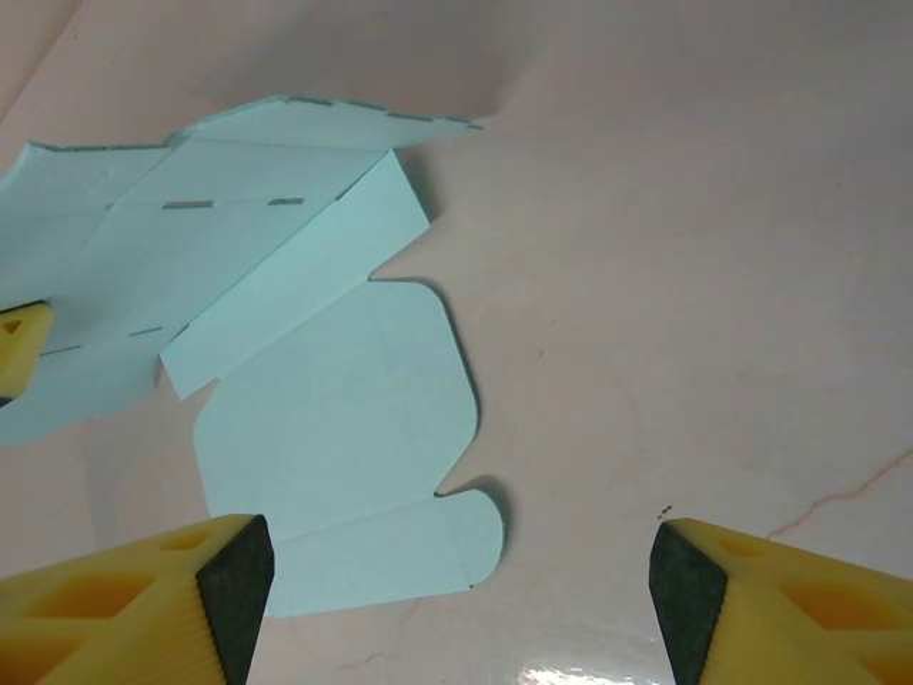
the depth at the paper box @ [335, 428]? Tell me briefly. Answer: 0.274m.
How far is the paper box @ [335, 428] laterally from where the fingertips are? Tell me briefly. Answer: Roughly 0.060m to the left.
